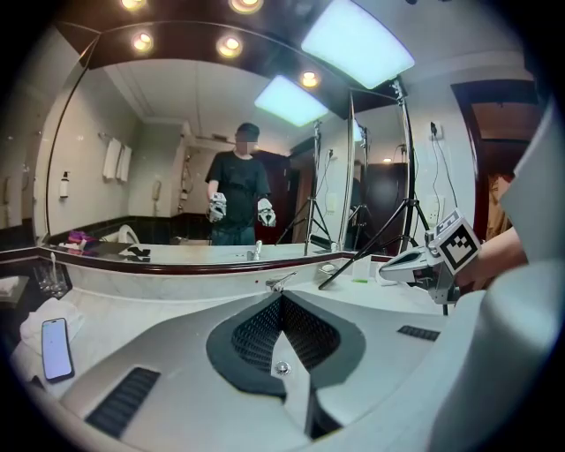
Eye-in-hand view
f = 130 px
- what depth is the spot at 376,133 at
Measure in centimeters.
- 76.0 centimeters
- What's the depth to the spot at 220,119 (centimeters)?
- 143.0 centimeters
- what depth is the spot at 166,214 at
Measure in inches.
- 54.0 inches
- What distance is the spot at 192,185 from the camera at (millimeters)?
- 1907 millimeters
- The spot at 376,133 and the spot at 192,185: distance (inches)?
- 96.2 inches
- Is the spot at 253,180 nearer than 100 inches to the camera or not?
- yes
